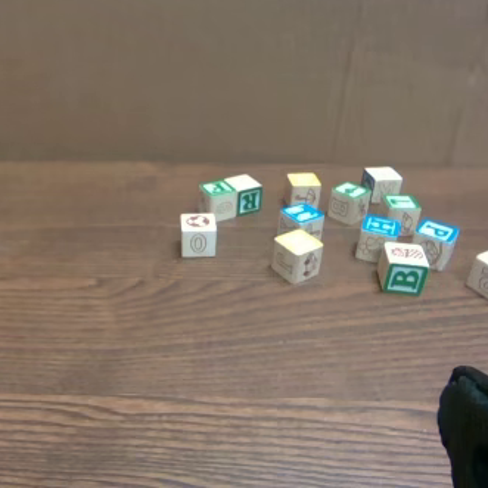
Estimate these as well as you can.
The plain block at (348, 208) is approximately 0.037m in width.
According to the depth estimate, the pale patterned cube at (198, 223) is 0.427m from the camera.
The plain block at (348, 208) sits 0.476m from the camera.
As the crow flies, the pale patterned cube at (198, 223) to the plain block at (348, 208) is 0.160m.
